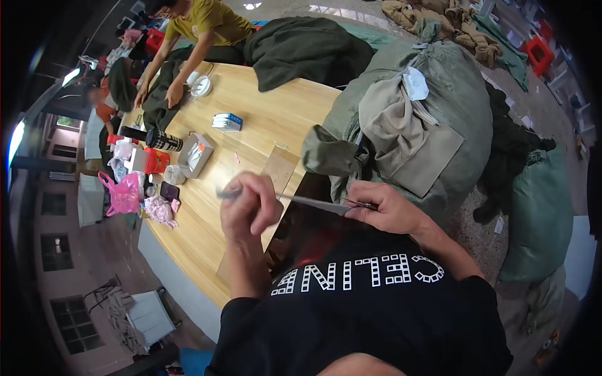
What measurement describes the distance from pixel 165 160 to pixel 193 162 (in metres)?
0.222

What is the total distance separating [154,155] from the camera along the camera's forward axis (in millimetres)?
692

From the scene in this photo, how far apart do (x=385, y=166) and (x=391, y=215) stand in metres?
0.179

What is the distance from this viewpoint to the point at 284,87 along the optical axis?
63.6cm

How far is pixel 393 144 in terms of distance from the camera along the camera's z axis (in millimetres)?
369

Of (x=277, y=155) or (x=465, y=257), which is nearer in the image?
(x=465, y=257)

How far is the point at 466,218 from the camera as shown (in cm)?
99.3

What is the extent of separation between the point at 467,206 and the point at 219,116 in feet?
4.988

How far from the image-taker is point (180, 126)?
2.583ft

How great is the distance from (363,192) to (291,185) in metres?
0.378

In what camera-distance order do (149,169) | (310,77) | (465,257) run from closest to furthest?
(465,257) < (310,77) < (149,169)

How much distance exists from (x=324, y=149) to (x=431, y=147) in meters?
0.241

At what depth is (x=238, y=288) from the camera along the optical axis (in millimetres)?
315

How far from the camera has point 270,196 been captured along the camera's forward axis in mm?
196

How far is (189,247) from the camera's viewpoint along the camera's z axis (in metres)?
0.743

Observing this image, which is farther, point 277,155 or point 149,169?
point 149,169

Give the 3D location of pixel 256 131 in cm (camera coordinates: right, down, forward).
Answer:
(-17.9, -21.3, 65.4)

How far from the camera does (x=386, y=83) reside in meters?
0.337

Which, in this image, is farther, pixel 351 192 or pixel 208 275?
pixel 208 275

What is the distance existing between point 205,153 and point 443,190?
0.823 meters

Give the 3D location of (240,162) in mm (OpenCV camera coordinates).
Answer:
(-236, -104, 668)

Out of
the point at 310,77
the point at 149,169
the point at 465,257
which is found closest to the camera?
the point at 465,257

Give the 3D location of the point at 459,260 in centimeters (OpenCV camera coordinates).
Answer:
(22.7, 10.3, 20.9)
